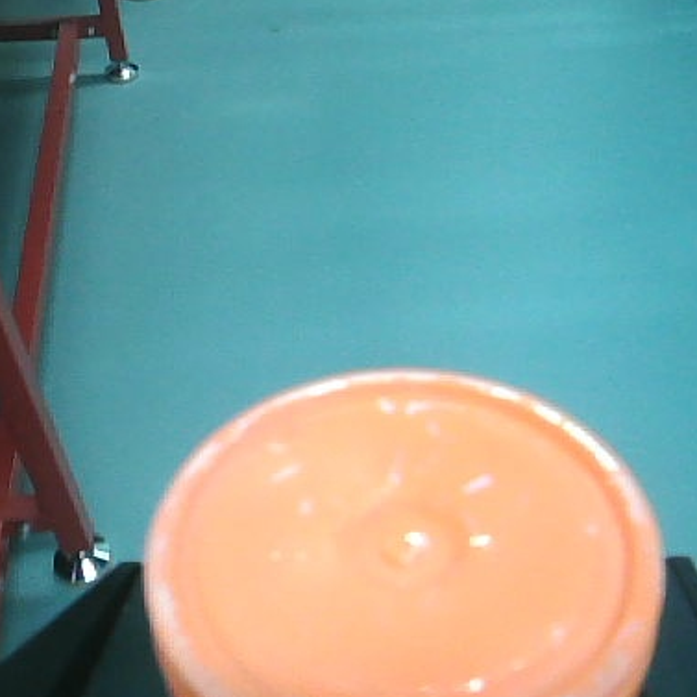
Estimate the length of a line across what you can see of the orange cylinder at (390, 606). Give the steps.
True size ≈ 5.1 cm
Edge pixels: (146, 606), (660, 606)
Size in the image = 660 - 146 = 514 px
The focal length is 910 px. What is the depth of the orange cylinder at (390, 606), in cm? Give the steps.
Depth = focal length · true size / size in the image = 910 · 5.1 / 514 = 9.0 cm
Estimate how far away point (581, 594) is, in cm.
9.0
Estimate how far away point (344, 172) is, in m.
1.94
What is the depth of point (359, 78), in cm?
222.3
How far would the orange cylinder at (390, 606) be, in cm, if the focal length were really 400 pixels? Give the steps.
Depth = focal length · true size / size in the image = 400 · 5.1 / 514 = 4.0 cm
